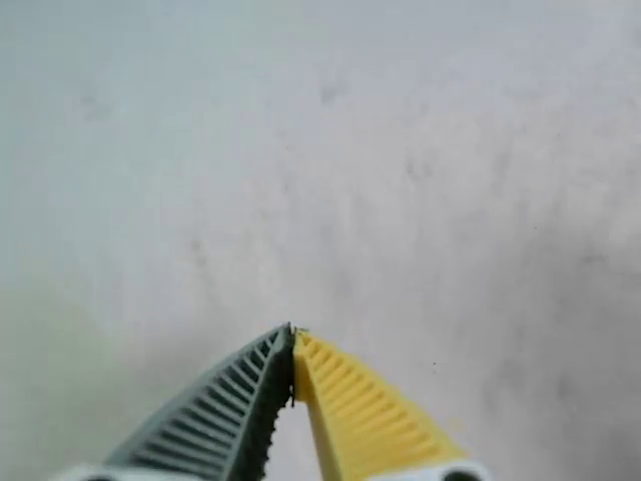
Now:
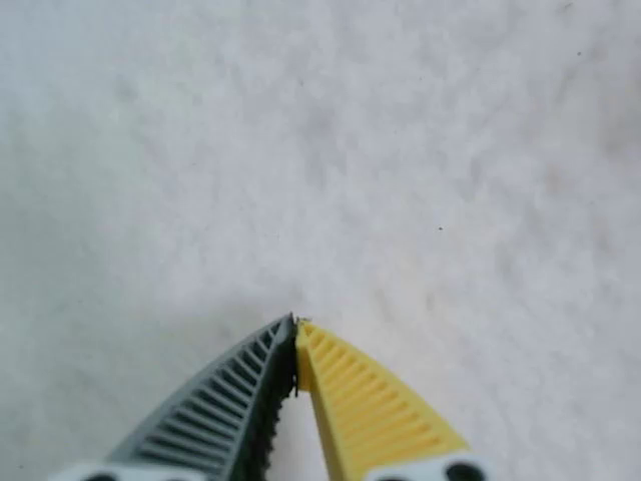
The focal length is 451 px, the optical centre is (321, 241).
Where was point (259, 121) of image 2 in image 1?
[297, 270]
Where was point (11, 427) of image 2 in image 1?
out of view
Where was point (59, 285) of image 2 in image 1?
[134, 397]
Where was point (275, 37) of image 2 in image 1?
[310, 209]
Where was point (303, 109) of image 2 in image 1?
[330, 262]
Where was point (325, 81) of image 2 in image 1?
[346, 241]
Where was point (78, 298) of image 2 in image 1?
[148, 408]
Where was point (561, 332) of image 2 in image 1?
[539, 445]
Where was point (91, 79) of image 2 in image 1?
[173, 237]
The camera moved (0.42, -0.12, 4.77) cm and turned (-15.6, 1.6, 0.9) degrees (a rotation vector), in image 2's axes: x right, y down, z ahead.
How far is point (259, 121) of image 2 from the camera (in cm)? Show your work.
In image 1: (297, 270)
Lens distortion: small
With the camera's turn undone = (297, 270) rotated by (15.6, -1.6, -0.9) degrees = (283, 146)
Parallax in y = 146 - 121 = 25 px
Pixels from centre = 146 - 241 = -95 px
Depth = (focal length × move down - pixels from centre × move ahead) / parallax = (451 × (-0.12) - (-95) × 4.77) / 25 = (-54.12 - (-453.15)) / 25 = 399.03 / 25 = 16.0 cm
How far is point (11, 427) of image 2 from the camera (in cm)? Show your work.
In image 1: out of view, so can't triangulate
Depth by eye ≈ 14.6 cm
